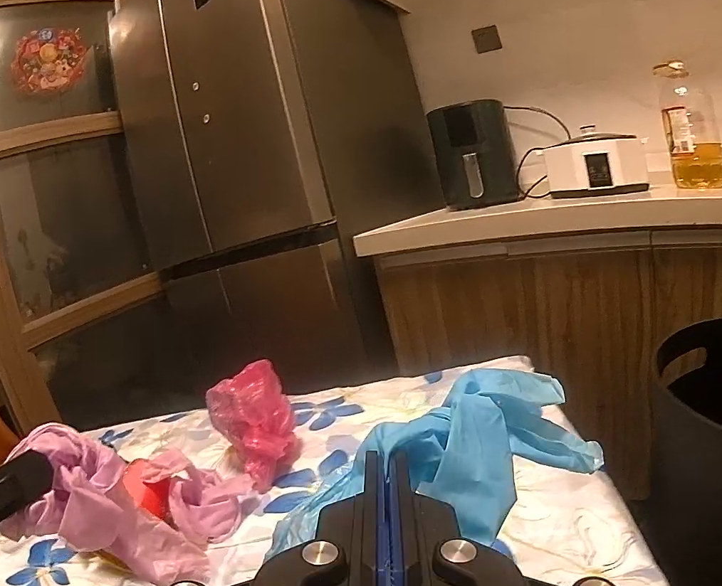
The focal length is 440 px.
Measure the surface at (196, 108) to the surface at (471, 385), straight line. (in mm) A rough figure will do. 1104 millimetres
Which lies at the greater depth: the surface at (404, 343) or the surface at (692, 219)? The surface at (404, 343)
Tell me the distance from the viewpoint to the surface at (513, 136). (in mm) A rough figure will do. 1263 millimetres
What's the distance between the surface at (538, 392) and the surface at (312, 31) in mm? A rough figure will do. 1061 millimetres
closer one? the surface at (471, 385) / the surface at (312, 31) The surface at (471, 385)
